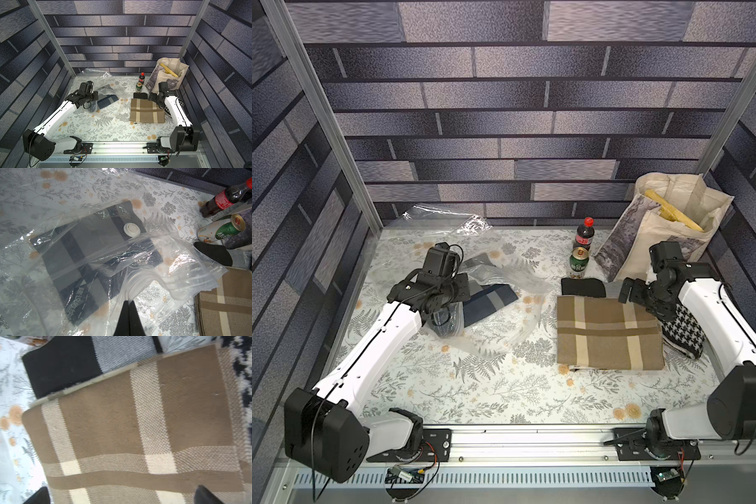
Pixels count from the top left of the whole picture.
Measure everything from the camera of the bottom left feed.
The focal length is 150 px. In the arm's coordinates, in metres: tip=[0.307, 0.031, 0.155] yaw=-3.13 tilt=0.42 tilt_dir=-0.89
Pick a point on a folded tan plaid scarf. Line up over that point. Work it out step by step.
Folded tan plaid scarf: pixel (135, 436)
Where the gripper would land: (138, 447)
Error right in the image ≈ -0.005 m
Error up in the image ≈ 0.011 m
Image right, in the arm's axes = (cos(yaw), sin(yaw)) = (cos(-3.13), sin(-3.13)) = (-1.000, -0.012)
Image up, in the arm's axes = (-sin(yaw), cos(yaw)) = (0.012, -1.000)
Move = error right * image right + error up * image up = -0.005 * (-1.000, -0.012) + 0.011 * (0.012, -1.000) = (0.005, -0.011) m
Goal = tip + move = (0.307, 0.031) + (0.005, -0.011) = (0.312, 0.020) m
Length of the move = sqrt(0.005^2 + (-0.011)^2) = 0.012 m
Lined up already (within 0.02 m)? 0.012 < 0.02, so yes
